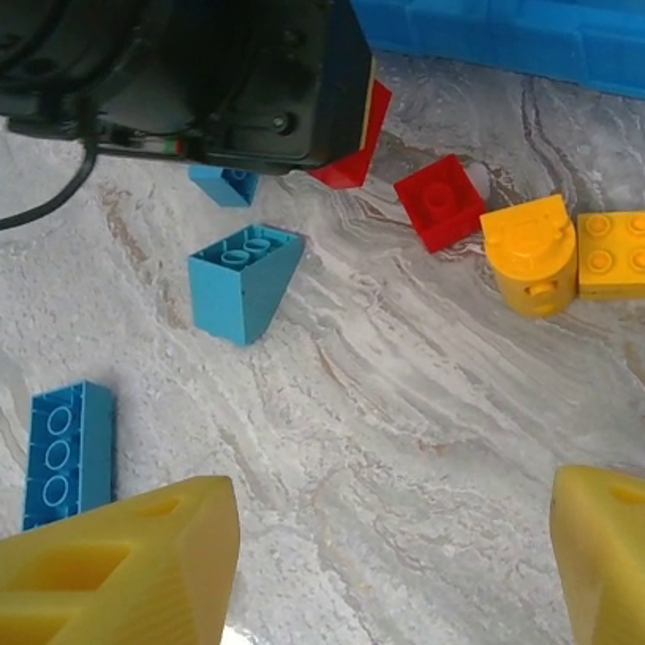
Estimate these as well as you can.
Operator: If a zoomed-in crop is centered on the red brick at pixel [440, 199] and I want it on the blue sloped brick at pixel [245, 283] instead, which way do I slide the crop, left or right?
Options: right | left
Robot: left
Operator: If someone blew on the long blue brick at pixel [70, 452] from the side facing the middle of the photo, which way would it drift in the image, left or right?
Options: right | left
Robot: left
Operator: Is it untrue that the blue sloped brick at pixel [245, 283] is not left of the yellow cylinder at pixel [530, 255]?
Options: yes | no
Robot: yes
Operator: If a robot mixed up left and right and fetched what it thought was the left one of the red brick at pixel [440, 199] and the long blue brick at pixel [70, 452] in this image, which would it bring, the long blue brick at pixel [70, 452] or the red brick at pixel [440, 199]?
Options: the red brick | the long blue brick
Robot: the red brick
